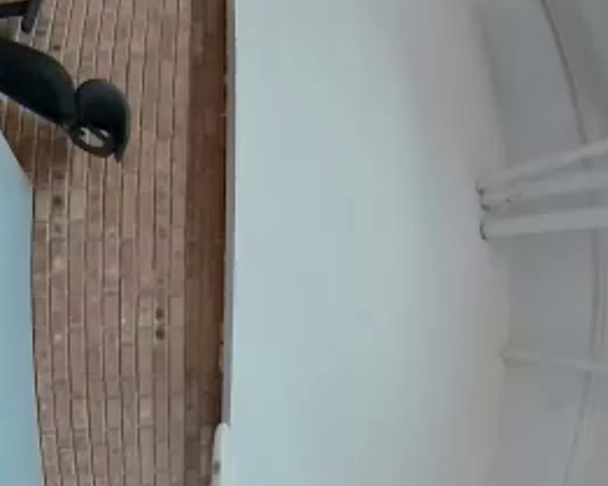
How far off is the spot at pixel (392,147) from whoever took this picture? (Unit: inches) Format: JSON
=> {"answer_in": 62.4}
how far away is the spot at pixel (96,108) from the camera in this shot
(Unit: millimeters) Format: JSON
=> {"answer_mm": 762}
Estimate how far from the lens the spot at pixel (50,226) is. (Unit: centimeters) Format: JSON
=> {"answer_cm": 96.3}
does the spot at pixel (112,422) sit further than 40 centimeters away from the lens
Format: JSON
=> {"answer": true}
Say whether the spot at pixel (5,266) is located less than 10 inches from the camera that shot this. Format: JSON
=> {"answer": false}
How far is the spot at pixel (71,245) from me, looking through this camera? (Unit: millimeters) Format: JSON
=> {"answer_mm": 987}
